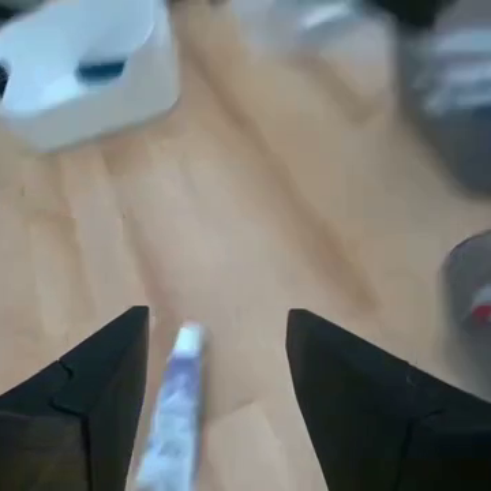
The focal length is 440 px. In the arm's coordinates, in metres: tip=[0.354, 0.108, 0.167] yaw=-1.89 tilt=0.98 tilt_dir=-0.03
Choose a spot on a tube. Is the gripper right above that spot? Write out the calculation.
Tube: at (171, 389)
Where the gripper would land: (324, 437)
Offset right in the image ≈ -0.087 m
Offset up in the image ≈ 0.030 m
Image right, in the arm's axes = (cos(yaw), sin(yaw)) = (cos(-1.89), sin(-1.89)) = (-0.314, -0.949)
Image up, in the arm's axes = (-sin(yaw), cos(yaw)) = (0.949, -0.314)
Move = offset right × image right + offset up × image up = -0.087 × (-0.314, -0.949) + 0.030 × (0.949, -0.314) = (0.056, 0.073) m
Goal = tip + move = (0.354, 0.108) + (0.056, 0.073) = (0.410, 0.181) m
Distance to move = √(0.056² + 0.073²) = 0.092 m
Lined up (within 0.02 m)? 0.092 ≥ 0.02, so no
